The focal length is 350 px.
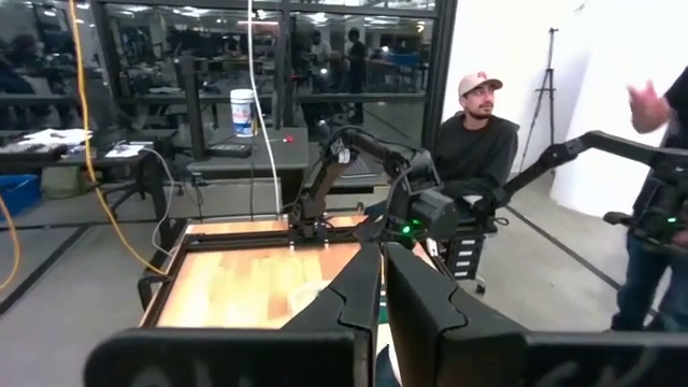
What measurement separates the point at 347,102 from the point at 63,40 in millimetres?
2809

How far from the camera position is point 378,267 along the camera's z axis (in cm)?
8.6

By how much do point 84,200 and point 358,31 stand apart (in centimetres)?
322.7

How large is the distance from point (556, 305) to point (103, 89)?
4.184m

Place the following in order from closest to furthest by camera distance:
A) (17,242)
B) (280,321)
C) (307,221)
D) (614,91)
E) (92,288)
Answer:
(280,321) < (307,221) < (92,288) < (17,242) < (614,91)

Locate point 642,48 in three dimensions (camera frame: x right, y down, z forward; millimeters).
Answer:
(2349, -1178, 2743)

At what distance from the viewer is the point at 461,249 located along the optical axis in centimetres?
118.7

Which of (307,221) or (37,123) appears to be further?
(37,123)

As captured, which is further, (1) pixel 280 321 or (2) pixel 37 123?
(2) pixel 37 123

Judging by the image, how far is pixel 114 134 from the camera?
244.5 cm

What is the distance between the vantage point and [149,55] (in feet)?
11.557

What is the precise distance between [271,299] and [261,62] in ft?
3.537

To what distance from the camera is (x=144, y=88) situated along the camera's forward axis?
3586mm

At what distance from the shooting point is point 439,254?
115.7 cm

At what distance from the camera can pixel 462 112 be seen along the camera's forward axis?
1.881 metres

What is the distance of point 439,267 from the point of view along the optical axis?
1.002m

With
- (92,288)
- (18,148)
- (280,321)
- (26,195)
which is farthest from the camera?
(26,195)

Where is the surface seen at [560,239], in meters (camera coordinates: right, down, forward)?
(1.835, 0.364, 2.972)

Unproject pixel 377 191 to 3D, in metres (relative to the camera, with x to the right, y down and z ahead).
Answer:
(0.126, -0.020, 1.435)

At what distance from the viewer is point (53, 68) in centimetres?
335.3

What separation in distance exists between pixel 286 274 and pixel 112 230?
2652mm

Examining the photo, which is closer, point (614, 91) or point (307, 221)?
point (307, 221)

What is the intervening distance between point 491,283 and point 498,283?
0.046 m
